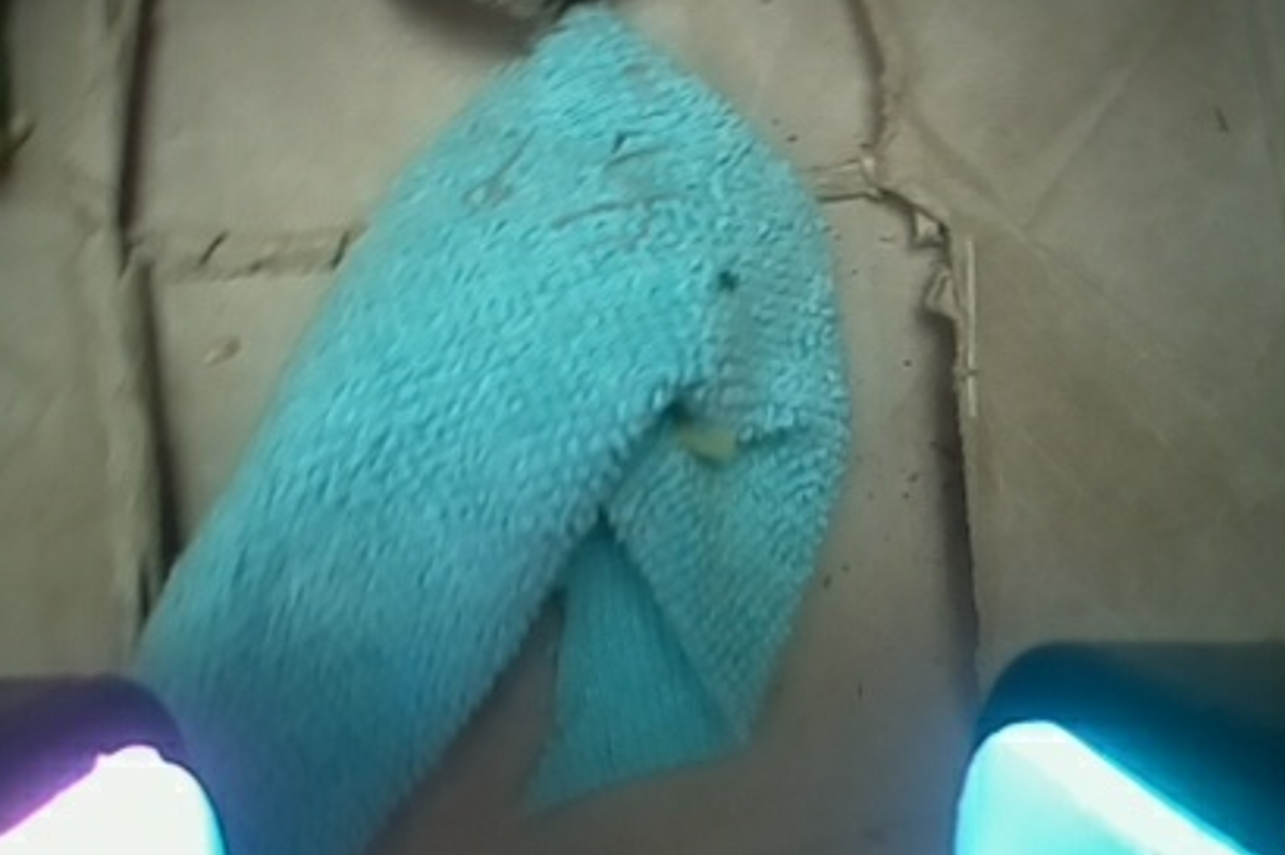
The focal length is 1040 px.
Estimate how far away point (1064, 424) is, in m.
0.14
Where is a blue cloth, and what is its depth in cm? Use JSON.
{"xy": [562, 383], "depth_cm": 10.5}
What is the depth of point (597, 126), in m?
0.12
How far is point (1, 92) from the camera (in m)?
0.12
